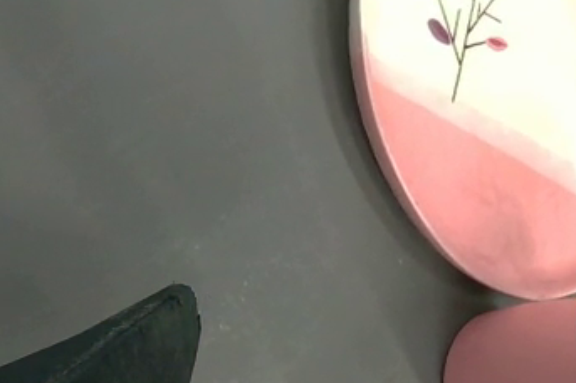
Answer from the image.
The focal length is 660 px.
In this image, the plate at (509,46) sits on the gripper's right.
Along where the gripper points, the separation between its tips and the plate at (509,46) is 15.9 cm.
